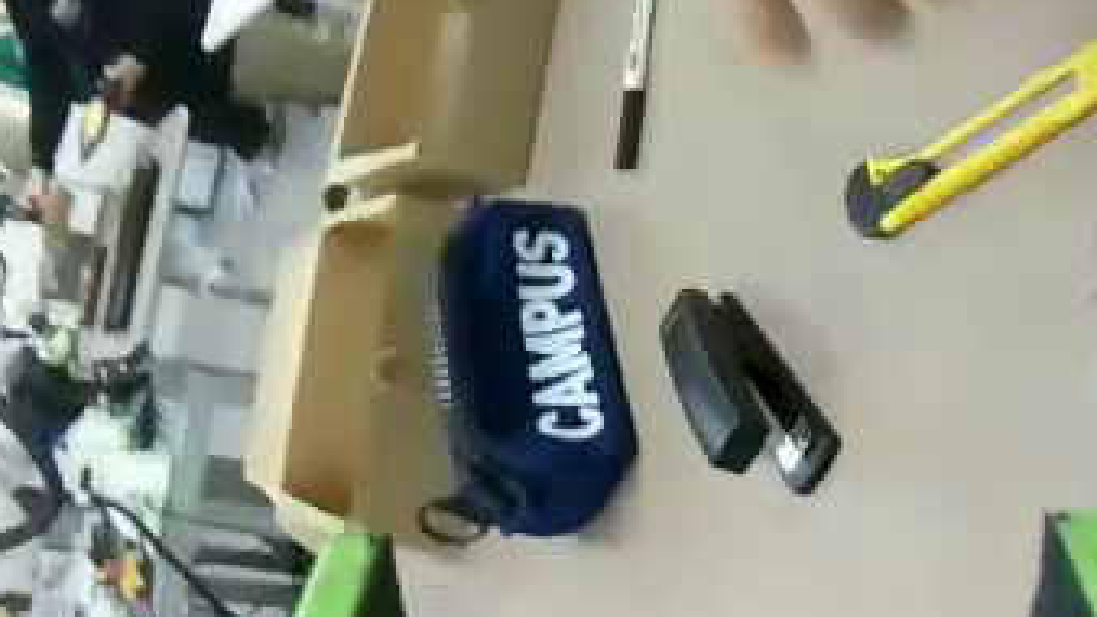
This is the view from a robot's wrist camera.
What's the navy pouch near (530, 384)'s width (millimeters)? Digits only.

105

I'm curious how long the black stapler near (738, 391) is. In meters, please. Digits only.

0.113

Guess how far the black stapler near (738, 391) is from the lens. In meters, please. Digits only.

0.509

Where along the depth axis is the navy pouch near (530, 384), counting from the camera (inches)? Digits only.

25.9

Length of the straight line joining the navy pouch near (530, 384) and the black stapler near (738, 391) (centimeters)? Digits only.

18.5

